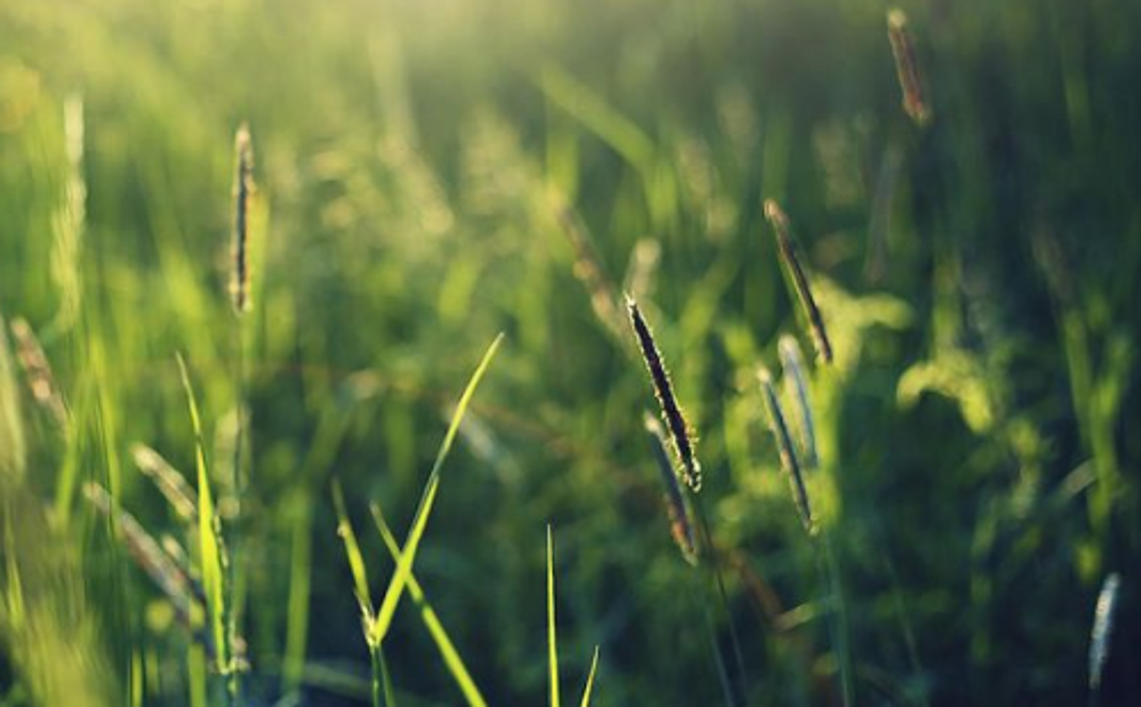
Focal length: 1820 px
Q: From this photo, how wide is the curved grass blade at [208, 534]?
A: 0.007 metres
